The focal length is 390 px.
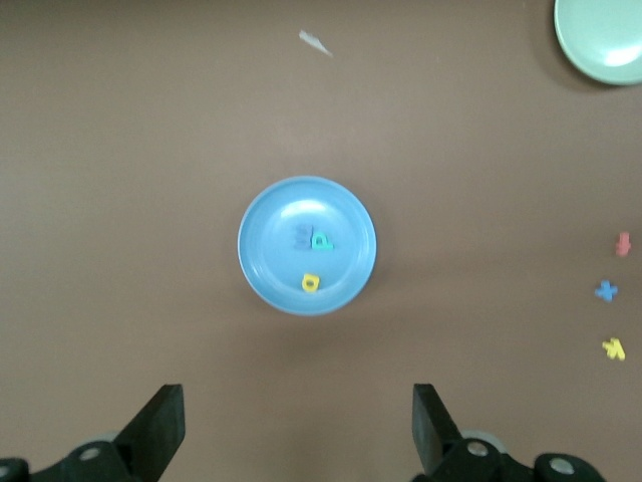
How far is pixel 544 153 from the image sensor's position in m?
0.56

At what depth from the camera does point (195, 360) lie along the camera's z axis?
0.60m

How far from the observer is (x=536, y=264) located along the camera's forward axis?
58.2 cm

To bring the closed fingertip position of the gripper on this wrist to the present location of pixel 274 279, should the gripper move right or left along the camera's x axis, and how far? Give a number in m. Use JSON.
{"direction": "left", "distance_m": 0.063}

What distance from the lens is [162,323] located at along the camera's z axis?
0.59m

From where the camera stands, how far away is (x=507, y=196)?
56.9 cm

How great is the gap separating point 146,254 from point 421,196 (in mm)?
417

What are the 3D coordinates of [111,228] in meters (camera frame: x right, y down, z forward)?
(-0.315, -0.025, 0.574)

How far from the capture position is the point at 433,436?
11.9cm

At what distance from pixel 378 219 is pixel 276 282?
0.581 ft

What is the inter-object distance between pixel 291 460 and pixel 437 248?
0.41 metres

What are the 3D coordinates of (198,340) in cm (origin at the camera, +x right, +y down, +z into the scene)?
(-19.3, 14.6, 59.5)

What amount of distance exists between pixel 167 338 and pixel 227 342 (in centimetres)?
9.3

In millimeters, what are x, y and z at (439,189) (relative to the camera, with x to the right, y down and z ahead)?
(169, -82, 568)

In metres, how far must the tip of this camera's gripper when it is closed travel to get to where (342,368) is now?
0.46

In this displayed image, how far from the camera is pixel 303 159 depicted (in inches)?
22.14

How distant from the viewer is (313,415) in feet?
2.00

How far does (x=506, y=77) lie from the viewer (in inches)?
21.59

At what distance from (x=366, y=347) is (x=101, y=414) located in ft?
1.41

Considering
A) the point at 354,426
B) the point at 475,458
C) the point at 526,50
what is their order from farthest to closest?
the point at 354,426, the point at 526,50, the point at 475,458

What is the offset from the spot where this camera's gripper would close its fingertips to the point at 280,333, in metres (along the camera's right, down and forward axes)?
(-0.056, 0.073, 0.429)

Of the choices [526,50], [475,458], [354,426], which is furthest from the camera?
[354,426]

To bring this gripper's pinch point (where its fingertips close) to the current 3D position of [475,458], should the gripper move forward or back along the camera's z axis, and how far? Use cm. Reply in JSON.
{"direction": "back", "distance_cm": 6.4}

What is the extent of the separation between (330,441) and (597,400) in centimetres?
42.6

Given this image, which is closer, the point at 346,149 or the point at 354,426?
the point at 346,149

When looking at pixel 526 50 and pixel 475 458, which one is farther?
pixel 526 50
